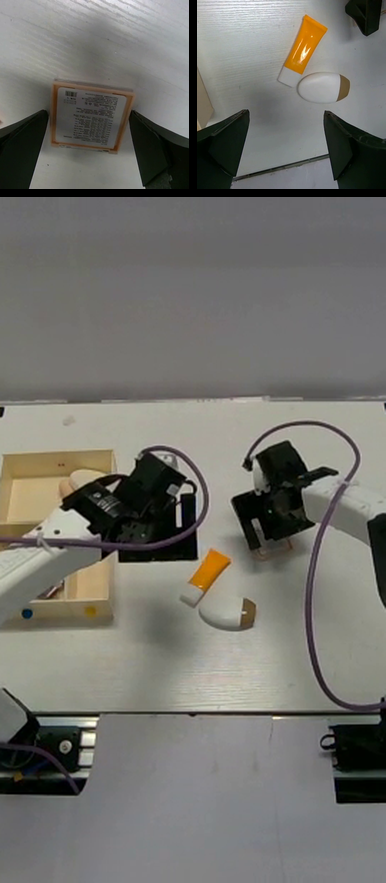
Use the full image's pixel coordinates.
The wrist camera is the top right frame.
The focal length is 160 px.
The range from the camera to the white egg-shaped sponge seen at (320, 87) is 28.3 cm.
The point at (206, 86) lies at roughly 25.8 cm from the camera.
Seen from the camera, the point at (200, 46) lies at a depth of 23.5 cm.
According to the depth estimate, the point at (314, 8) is 25.3 cm from the camera.
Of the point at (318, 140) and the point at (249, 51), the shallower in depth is the point at (249, 51).
